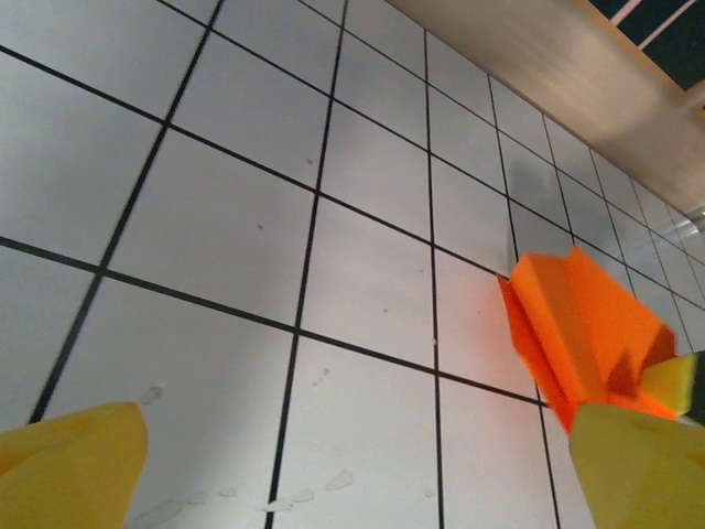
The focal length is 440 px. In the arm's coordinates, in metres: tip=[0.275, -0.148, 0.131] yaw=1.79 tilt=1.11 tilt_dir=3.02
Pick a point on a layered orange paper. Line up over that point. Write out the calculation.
Layered orange paper: pixel (586, 341)
Going straight down, the gripper lands at: (193, 474)
Offset right in the picture ≈ 0.240 m
Offset up in the picture ≈ 0.095 m
Picture right, in the arm's axes = (cos(yaw), sin(yaw)) = (cos(1.79), sin(1.79)) = (-0.217, 0.976)
Picture up, in the arm's axes = (-sin(yaw), cos(yaw)) = (-0.976, -0.217)
Move = offset right × picture right + offset up × picture up = 0.240 × (-0.217, 0.976) + 0.095 × (-0.976, -0.217) = (-0.145, 0.214) m
New position = tip + move = (0.275, -0.148) + (-0.145, 0.214) = (0.130, 0.066) m
Distance to move = √((-0.145)² + 0.214²) = 0.258 m
Lined up before the move (within 0.02 m)? 0.258 ≥ 0.02, so no
